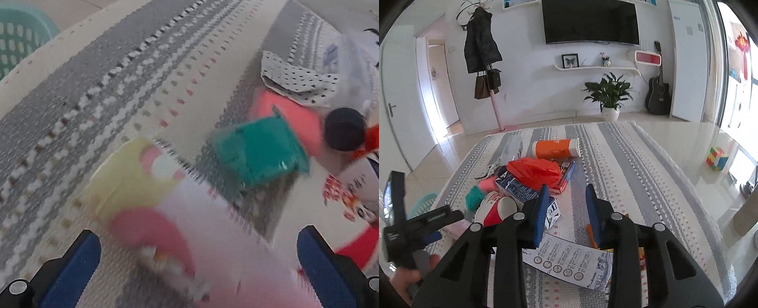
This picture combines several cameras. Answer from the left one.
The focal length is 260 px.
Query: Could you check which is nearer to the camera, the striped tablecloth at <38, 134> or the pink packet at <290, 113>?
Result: the striped tablecloth
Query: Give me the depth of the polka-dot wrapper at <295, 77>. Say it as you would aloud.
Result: nine inches
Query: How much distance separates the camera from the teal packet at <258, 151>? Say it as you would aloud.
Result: six inches
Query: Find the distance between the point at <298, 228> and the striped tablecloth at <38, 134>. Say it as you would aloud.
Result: seven inches
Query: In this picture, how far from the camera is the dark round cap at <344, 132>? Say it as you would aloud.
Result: eight inches
